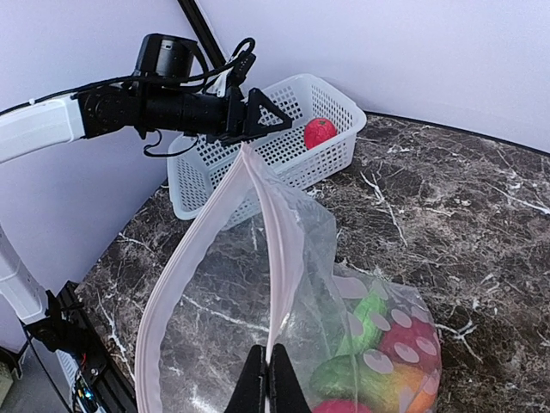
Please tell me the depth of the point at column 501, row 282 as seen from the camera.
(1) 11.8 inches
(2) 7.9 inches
(1)
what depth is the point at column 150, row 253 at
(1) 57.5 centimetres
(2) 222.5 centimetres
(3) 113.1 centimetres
(1)
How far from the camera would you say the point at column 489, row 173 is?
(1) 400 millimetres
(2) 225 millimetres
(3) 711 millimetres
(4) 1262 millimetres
(1)
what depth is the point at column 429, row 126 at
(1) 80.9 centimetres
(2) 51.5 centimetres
(2)
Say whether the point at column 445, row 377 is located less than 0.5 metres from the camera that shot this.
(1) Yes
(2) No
(1)
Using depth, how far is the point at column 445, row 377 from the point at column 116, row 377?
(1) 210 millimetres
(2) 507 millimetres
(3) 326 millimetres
(2)
